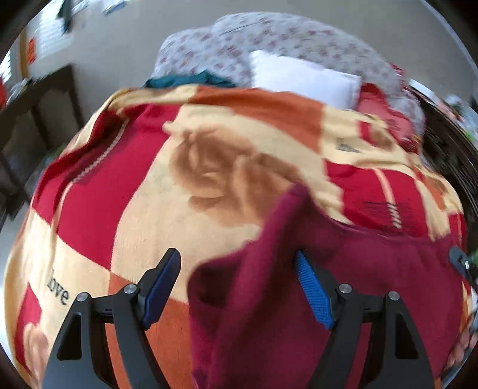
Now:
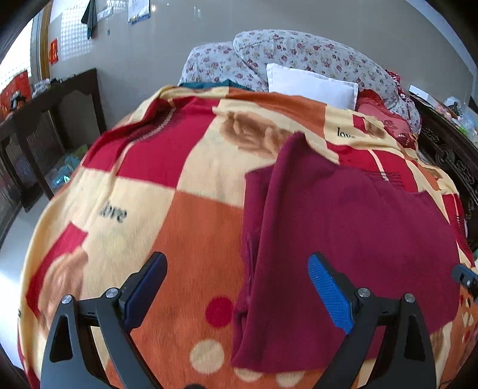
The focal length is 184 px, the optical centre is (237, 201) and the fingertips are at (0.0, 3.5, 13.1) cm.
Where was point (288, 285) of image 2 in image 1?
out of view
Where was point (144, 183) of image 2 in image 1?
[79, 253]
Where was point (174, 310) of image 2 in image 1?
out of view
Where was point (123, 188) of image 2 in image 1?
[62, 256]
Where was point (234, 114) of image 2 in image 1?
[191, 134]
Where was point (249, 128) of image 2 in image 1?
[213, 155]
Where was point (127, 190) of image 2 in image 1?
[66, 259]
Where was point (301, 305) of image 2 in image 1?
out of view
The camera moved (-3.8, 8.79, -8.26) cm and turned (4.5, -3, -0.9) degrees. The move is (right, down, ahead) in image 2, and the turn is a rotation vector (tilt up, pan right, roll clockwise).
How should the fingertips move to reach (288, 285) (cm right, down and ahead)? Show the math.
Match in image 1: out of view, so can't triangulate
Depth by eye ≈ 14.3 cm
Right of the camera ≈ 4.4 cm
Down from the camera ≈ 7.2 cm
From the fingertips = (right, down, depth) − fingertips = (4.4, 7.2, 14.3) − (0.0, 3.5, 13.1) = (4.4, 3.7, 1.2) cm
Is that point where the fingertips would close? no
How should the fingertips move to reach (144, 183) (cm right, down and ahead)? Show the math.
Match in image 1: (79, 253)
Lens distortion: too large to triangulate
Depth by eye ≈ 22.3 cm
Right of the camera ≈ -12.4 cm
Down from the camera ≈ -2.4 cm
From the fingertips = (right, down, depth) − fingertips = (-12.4, -2.4, 22.3) − (0.0, 3.5, 13.1) = (-12.4, -5.9, 9.2) cm
Is that point where the fingertips would close? no
